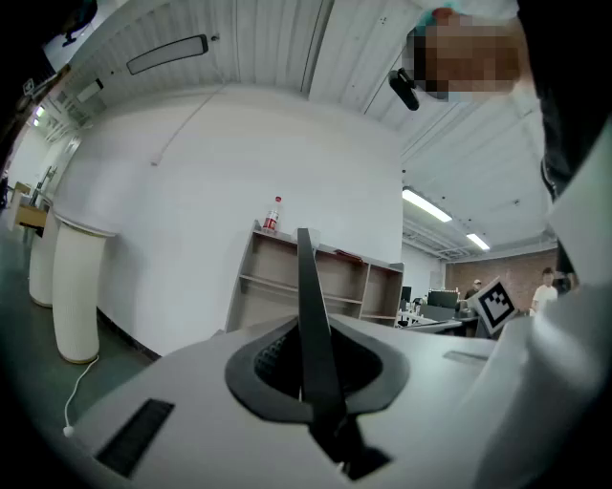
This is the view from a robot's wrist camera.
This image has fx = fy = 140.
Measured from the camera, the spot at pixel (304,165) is 91 cm away.
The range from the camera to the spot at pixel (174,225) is 69 cm.
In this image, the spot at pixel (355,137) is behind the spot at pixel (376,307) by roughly 23 cm.
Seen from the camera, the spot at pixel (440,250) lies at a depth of 366 cm.
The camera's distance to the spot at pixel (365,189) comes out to 98 cm.
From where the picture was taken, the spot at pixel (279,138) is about 92 cm away.
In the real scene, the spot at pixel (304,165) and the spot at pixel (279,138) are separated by 31 cm, point to point.
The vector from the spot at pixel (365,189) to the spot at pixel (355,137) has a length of 55 cm.
